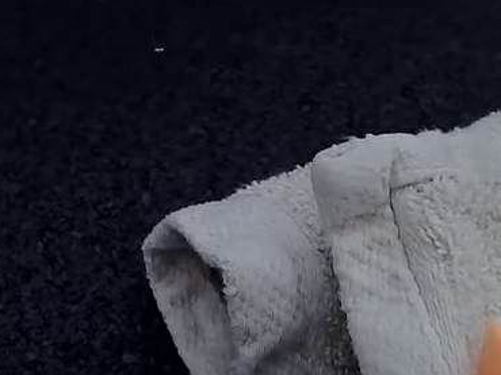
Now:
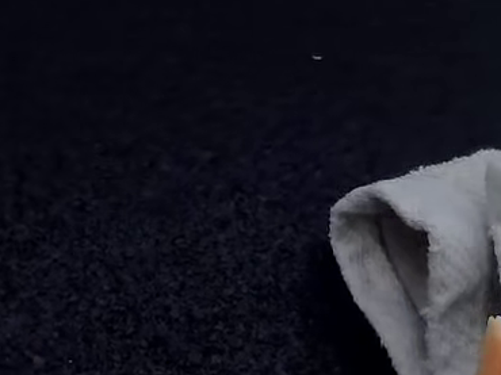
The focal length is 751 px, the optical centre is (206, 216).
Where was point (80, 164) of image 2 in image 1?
out of view
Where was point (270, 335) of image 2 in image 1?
out of view
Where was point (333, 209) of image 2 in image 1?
[144, 246]
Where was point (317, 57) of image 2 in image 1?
[158, 48]
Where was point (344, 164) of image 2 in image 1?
[179, 180]
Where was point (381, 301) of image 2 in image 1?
[210, 355]
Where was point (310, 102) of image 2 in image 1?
[143, 107]
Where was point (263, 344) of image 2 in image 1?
out of view
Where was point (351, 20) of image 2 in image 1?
[203, 0]
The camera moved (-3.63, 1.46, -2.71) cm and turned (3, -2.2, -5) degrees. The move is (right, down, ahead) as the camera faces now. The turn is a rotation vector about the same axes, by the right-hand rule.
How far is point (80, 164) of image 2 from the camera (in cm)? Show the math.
In image 1: out of view, so can't triangulate
Estimated depth ~ 18.1 cm
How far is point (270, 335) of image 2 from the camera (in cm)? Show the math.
In image 1: out of view, so can't triangulate
Estimated depth ~ 16.2 cm
